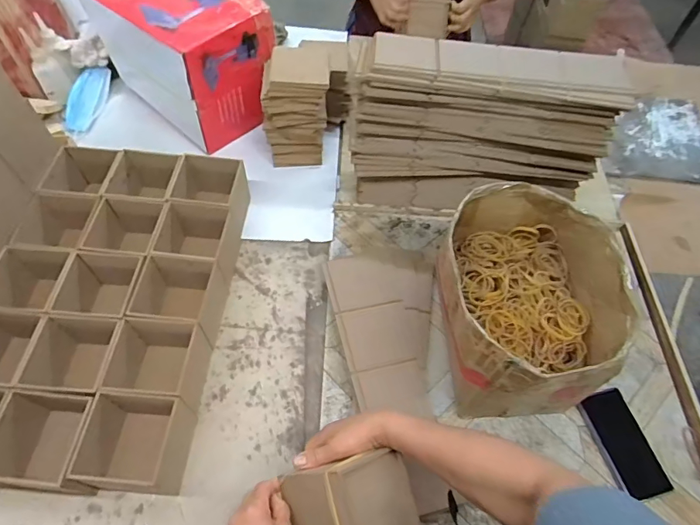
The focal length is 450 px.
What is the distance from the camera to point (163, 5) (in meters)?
0.868

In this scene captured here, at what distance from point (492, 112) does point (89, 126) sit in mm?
872

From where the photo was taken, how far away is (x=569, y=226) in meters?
0.730

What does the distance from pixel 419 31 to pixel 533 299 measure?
901 mm

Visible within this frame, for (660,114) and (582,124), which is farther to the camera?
(660,114)

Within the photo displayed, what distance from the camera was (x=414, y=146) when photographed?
833 mm

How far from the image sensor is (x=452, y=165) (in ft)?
2.864

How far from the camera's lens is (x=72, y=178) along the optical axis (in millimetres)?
883

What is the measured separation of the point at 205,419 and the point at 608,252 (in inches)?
26.26

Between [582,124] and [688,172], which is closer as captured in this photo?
[582,124]

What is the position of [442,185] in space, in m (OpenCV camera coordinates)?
(0.185, -0.153, 0.908)

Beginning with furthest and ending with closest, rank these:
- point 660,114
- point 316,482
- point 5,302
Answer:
point 660,114
point 5,302
point 316,482

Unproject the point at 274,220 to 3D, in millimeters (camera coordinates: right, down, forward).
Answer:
(-171, -93, 1020)

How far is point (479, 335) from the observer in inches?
22.77

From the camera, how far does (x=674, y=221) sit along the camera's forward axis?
0.933 metres

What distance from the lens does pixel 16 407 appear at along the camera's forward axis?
61.2 cm

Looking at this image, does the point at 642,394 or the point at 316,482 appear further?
the point at 642,394

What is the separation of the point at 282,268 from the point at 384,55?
412mm

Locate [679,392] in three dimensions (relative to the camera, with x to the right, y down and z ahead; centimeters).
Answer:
(55.3, 21.9, 74.9)

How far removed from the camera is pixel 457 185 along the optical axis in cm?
90.8

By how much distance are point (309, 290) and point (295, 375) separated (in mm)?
166

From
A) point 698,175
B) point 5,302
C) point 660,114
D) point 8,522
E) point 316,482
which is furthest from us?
point 660,114

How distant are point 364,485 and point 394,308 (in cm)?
35.7
